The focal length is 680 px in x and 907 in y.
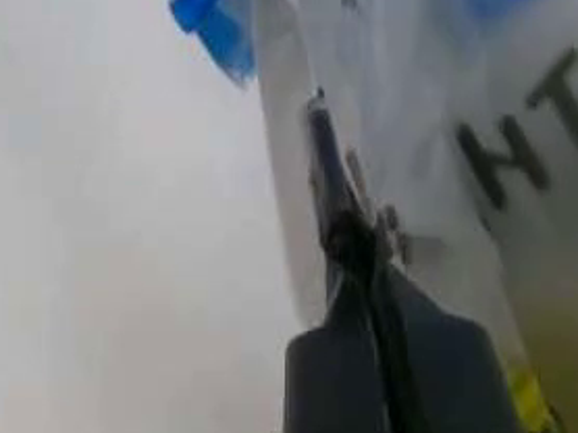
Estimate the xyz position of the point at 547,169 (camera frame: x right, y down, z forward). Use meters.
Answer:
(0.117, -0.015, 0.305)

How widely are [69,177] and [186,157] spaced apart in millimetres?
112

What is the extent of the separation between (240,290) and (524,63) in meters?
0.236

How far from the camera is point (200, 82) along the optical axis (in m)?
0.427

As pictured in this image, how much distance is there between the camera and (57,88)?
48.5 cm

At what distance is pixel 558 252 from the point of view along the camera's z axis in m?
0.315

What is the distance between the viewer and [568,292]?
0.319 m

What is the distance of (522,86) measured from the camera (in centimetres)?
30.1

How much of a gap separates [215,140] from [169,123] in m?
0.035

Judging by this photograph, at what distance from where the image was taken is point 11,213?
1.826ft

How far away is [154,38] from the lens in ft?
1.421

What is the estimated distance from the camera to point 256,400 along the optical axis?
500 mm

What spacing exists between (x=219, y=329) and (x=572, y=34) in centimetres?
29.2

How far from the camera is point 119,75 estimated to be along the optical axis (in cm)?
45.6

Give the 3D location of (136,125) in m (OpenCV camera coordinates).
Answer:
(-0.103, -0.045, 0.465)

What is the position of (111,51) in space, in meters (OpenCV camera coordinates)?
(-0.115, -0.080, 0.452)
